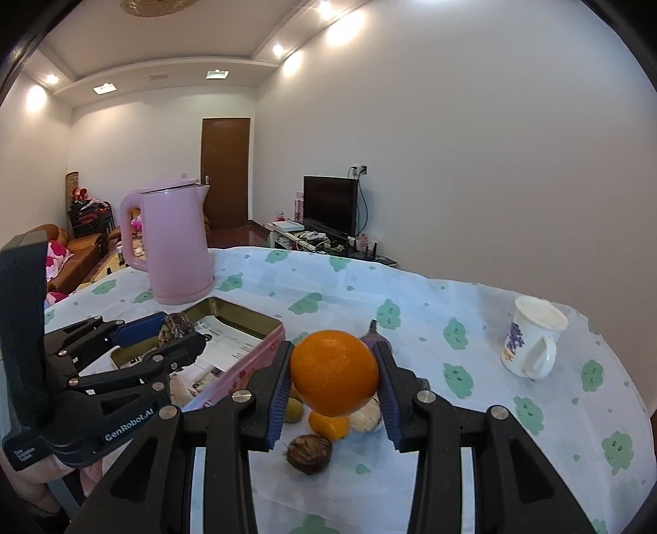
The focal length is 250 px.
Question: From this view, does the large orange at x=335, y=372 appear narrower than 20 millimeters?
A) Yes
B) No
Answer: B

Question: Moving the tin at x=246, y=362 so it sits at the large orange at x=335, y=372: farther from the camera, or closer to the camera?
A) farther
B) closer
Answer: B

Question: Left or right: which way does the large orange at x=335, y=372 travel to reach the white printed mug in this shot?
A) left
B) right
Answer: B

